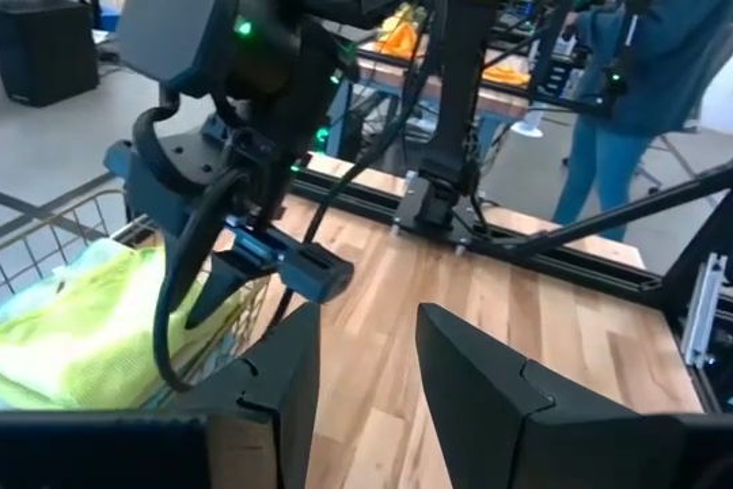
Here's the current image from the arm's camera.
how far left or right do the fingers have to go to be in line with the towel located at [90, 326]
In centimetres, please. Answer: Looks like 18.5 centimetres left.
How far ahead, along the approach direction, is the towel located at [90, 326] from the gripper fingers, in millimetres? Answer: Approximately 175 millimetres.
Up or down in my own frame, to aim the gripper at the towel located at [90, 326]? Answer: Move the gripper down.
